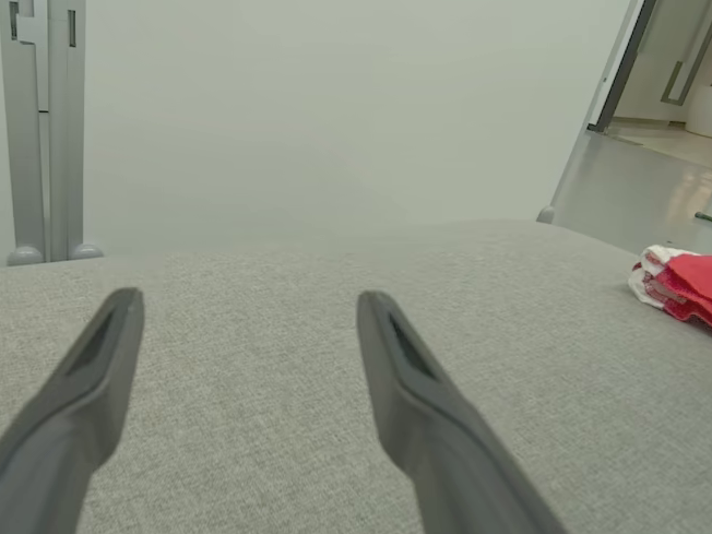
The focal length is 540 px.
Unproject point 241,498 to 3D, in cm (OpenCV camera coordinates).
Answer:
(-3.9, 8.1, 18.1)

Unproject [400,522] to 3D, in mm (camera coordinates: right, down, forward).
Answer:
(16, 90, 194)

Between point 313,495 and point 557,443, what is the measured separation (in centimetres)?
12.4

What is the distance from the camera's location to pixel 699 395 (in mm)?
341

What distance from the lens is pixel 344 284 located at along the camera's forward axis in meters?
0.360

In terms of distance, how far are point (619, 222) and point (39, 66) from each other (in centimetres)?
213.9

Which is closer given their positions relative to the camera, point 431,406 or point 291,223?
point 431,406

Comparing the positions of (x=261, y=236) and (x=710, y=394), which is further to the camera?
(x=261, y=236)

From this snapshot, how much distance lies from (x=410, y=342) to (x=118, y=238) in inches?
24.03

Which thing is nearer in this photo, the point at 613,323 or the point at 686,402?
the point at 686,402

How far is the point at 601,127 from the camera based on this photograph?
13.702ft

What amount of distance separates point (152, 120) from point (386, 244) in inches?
12.95

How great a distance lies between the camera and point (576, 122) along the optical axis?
3.680ft

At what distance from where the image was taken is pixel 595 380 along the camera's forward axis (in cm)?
32.1

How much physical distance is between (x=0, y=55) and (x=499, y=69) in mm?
735

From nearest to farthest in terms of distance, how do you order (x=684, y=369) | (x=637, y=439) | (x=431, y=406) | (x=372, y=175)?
1. (x=431, y=406)
2. (x=637, y=439)
3. (x=684, y=369)
4. (x=372, y=175)

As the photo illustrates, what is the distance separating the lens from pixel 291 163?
743mm

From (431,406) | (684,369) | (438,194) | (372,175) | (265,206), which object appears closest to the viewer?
(431,406)

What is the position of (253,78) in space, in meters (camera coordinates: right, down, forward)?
(-0.123, -0.233, 0.648)

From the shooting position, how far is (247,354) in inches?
10.14

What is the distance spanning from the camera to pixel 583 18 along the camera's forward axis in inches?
39.21

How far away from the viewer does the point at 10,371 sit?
0.203 metres

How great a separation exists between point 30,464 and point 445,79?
2.864 feet
